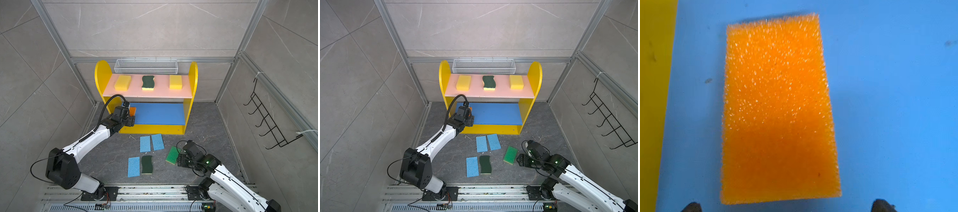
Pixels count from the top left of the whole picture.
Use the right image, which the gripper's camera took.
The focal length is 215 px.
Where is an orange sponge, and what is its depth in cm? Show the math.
Pixel: (779, 111)
Opposite edges: (767, 19), (781, 200)
Apparent size = √((781 − 767)² + (200 − 19)²) = 182 px
Physical size ≈ 11.6 cm
Distance from the camera = focal length × physical size / apparent size = 215 × 11.6 / 182 = 13.7 cm
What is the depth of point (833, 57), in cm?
16.5
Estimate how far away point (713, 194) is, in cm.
14.2
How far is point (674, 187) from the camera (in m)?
0.146
